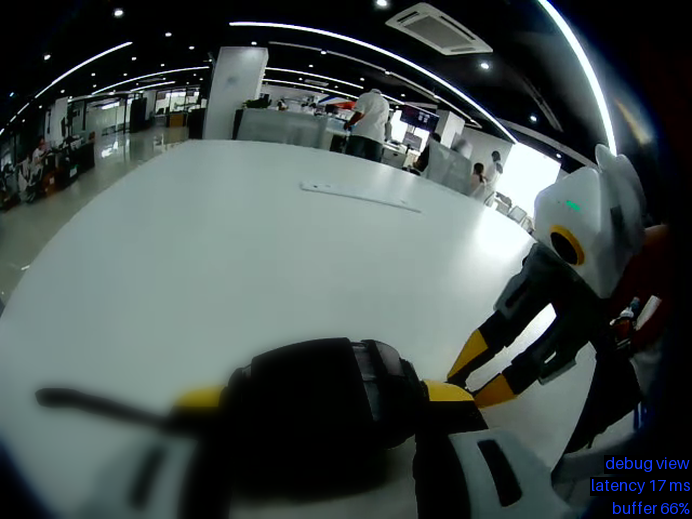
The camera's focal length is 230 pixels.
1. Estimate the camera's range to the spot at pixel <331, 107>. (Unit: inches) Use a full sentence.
The distance from the camera to the spot at pixel <331, 107> is 196.0 inches.
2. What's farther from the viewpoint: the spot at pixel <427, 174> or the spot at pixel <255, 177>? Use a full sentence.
As for the spot at pixel <427, 174> and the spot at pixel <255, 177>, the farther away is the spot at pixel <427, 174>.
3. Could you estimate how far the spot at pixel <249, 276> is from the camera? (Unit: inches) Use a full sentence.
The distance between the lens and the spot at pixel <249, 276> is 8.5 inches.
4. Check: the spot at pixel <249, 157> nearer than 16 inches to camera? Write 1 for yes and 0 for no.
0
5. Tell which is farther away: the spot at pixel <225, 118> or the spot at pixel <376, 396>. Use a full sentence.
Between the spot at pixel <225, 118> and the spot at pixel <376, 396>, the greater distance from the camera belongs to the spot at pixel <225, 118>.
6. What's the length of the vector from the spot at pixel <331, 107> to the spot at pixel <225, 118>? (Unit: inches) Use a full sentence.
The 3D distance between the spot at pixel <331, 107> and the spot at pixel <225, 118> comes to 109.1 inches.
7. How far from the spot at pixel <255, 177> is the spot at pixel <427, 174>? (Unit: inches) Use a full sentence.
Taking depth into account, the spot at pixel <427, 174> and the spot at pixel <255, 177> are 48.2 inches apart.
